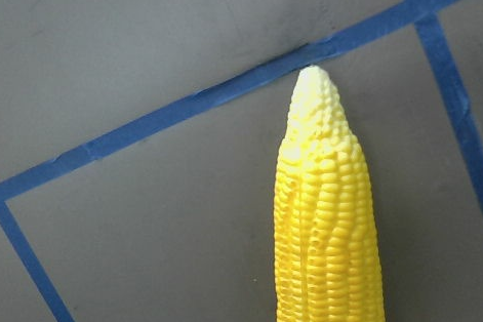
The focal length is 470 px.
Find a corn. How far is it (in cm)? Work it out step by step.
Pixel: (329, 290)
Endpoints: (275, 256), (376, 250)
Size in pixels = √((376 − 275)² + (256 − 250)²) = 101 px
Physical size ≈ 4.5 cm
Distance from the camera = focal length × physical size ÷ size in pixels = 470 × 4.5 ÷ 101 = 20.9 cm
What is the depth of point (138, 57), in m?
0.23
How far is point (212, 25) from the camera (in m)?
0.22
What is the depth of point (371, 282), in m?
0.21
